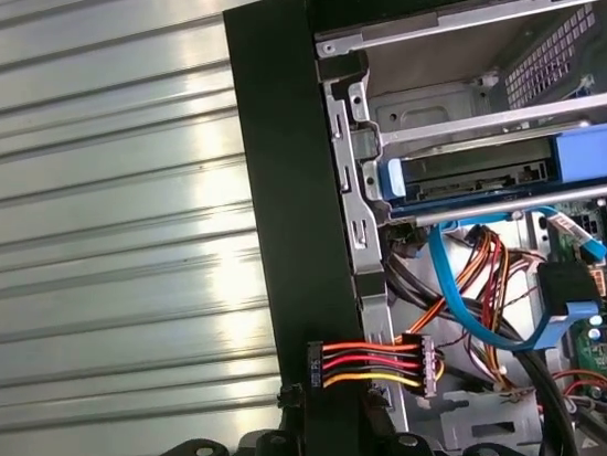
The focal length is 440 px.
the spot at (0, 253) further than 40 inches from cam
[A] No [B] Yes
[A] No
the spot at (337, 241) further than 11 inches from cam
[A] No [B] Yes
[A] No
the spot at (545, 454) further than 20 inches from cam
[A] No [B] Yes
[A] No
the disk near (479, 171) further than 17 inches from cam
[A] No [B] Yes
[A] No
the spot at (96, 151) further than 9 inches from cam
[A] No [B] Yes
[B] Yes
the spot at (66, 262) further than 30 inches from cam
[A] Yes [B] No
[B] No
